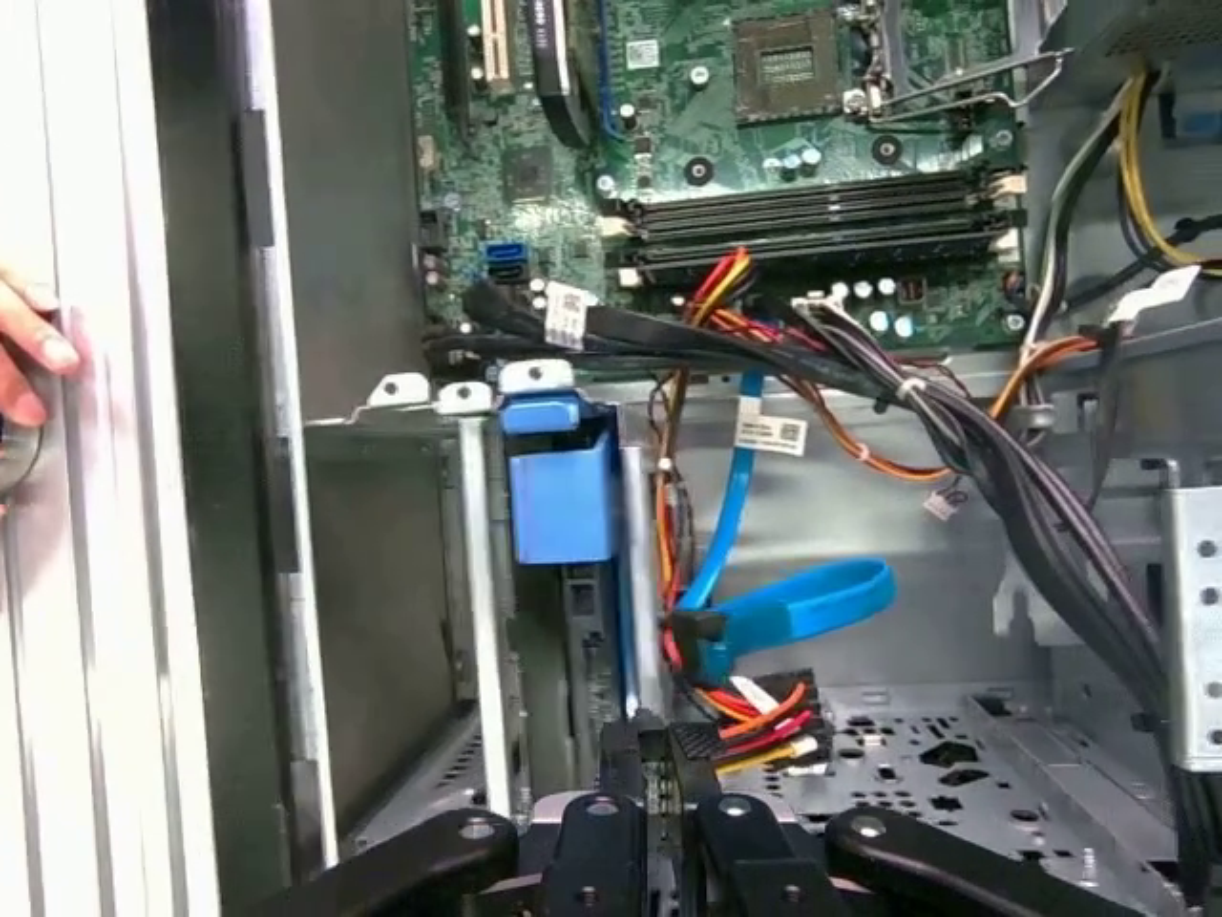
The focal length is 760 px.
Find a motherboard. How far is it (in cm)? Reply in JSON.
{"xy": [608, 144], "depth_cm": 31.5}
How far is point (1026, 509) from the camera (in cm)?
20.6
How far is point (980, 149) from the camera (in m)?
0.295
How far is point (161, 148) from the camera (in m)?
0.172
